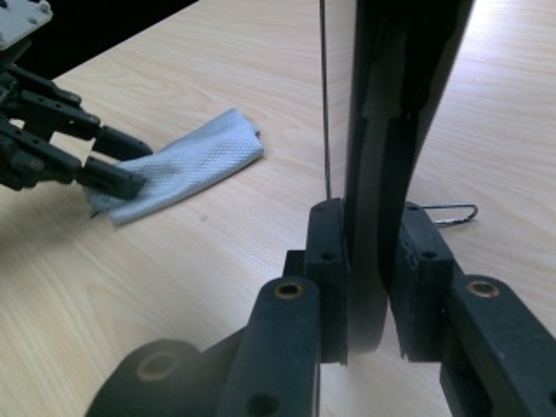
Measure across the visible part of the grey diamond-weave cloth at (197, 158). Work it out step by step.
Real span ≈ 13.9 cm
Endpoints: (92, 209), (256, 130)
Span in the image = √((256 - 92)² + (209 - 130)²) = 182 px
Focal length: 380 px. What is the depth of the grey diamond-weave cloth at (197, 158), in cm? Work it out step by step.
Distance from the camera = focal length · real span / span in the image = 380 · 13.9 / 182 = 29.0 cm
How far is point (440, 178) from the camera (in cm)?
24.6
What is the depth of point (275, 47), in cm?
42.8
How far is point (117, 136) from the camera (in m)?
0.289
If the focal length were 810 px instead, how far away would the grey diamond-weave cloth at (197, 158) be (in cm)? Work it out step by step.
Distance from the camera = focal length · real span / span in the image = 810 · 13.9 / 182 = 61.9 cm
